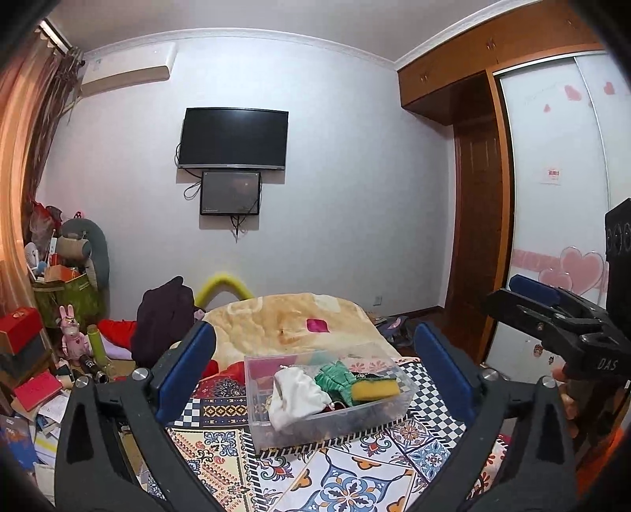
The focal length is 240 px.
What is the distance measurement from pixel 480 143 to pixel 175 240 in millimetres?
2702

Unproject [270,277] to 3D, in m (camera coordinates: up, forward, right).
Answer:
(-0.163, 1.713, -0.325)

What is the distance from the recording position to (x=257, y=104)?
1468mm

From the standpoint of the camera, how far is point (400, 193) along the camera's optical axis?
1.978m

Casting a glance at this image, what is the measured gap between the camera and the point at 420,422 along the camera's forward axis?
12.13 inches

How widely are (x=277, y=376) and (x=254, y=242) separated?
138.7 centimetres

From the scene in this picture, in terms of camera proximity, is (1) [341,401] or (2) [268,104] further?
(2) [268,104]

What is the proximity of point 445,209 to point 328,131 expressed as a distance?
1.422 metres

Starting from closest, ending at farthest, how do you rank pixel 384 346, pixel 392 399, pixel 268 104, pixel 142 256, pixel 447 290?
pixel 392 399
pixel 384 346
pixel 142 256
pixel 268 104
pixel 447 290

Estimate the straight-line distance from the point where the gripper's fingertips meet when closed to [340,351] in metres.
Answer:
0.345

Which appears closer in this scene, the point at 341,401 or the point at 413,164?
the point at 341,401

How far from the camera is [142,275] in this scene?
138.1 cm

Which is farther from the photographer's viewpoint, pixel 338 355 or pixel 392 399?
pixel 338 355

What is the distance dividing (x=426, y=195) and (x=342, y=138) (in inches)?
38.82

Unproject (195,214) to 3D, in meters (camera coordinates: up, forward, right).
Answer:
(0.272, 1.467, -0.805)

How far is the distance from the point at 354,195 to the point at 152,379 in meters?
1.875

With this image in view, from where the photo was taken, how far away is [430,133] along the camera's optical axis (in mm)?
2022

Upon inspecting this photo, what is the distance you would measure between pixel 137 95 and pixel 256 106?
958 mm

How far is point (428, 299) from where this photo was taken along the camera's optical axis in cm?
232.3

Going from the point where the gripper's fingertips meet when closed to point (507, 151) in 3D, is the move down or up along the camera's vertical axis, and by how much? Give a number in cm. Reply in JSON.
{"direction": "up", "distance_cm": 63.4}

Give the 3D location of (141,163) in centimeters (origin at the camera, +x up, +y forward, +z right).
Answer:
(62.6, 126.1, -119.7)

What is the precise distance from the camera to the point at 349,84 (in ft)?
5.455

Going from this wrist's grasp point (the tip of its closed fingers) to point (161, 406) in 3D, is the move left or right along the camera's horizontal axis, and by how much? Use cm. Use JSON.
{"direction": "left", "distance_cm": 5.3}

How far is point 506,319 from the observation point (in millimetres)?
104

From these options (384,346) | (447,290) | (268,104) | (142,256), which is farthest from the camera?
(447,290)

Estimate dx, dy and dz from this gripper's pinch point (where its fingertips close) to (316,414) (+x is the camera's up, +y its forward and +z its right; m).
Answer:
(-0.176, 0.138, 0.001)

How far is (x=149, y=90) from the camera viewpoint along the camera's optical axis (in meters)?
1.150
